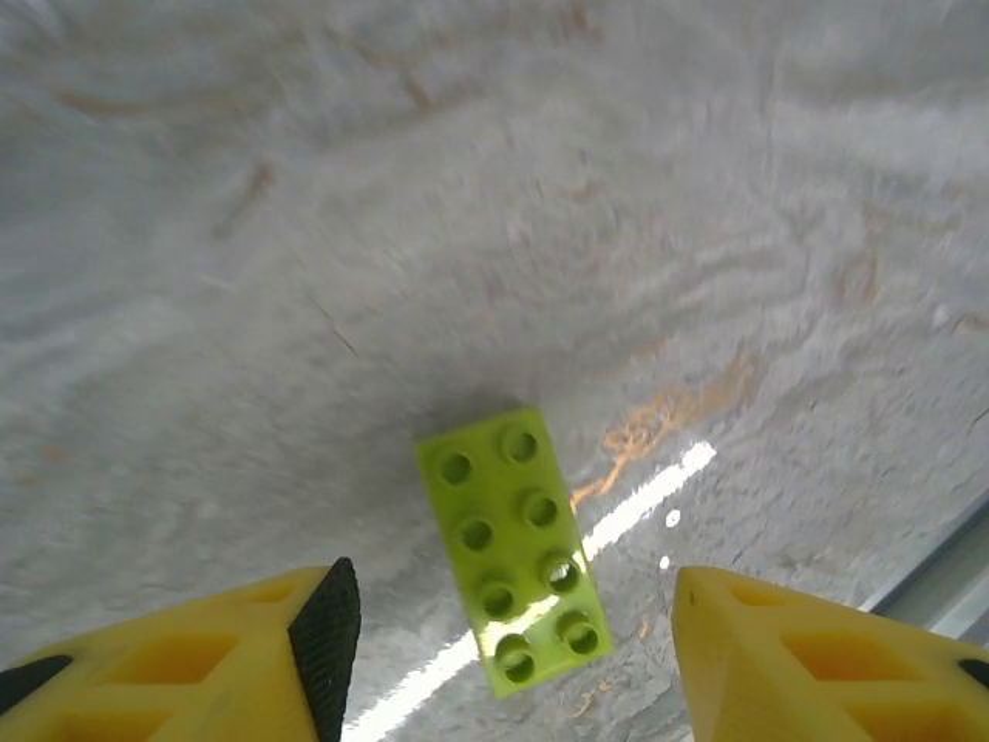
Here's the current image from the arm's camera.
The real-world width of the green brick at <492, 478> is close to 1.2 inches.
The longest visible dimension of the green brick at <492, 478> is 2.5 inches.
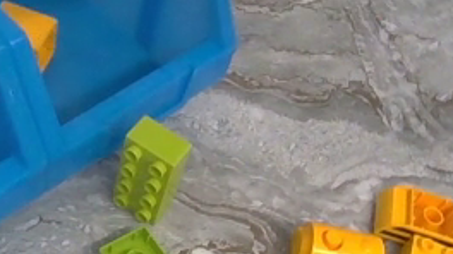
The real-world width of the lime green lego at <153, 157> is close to 1.4 inches.
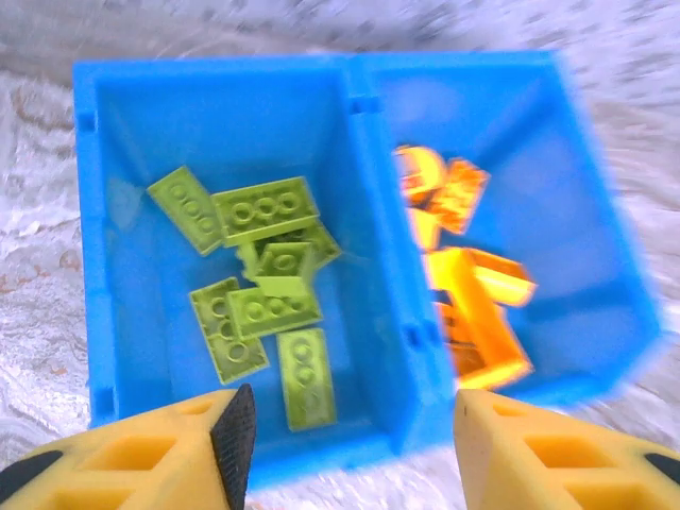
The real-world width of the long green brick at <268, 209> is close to 1.4 inches.
